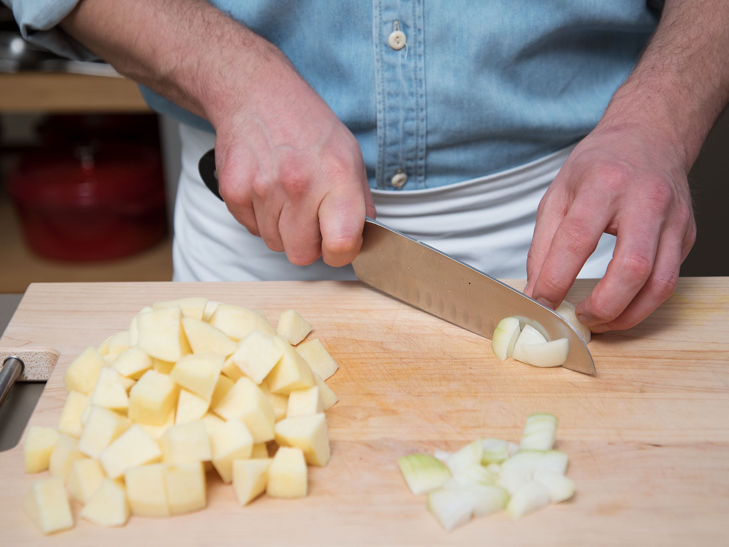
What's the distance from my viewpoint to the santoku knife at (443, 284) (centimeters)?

About 68.2 centimeters.

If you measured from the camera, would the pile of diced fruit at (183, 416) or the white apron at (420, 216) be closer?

The pile of diced fruit is nearer.

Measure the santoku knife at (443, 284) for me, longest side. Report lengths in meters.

0.293 meters.

